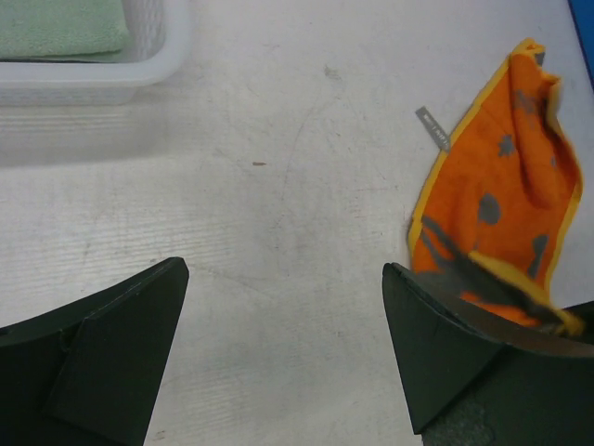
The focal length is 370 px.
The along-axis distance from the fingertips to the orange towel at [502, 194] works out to 9 in.
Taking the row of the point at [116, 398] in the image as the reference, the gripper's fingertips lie above it.
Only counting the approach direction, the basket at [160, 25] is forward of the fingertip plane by 6 in.
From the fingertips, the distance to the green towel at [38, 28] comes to 10 in.
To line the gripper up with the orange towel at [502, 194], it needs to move 10 in right.
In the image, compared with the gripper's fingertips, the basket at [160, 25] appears higher.
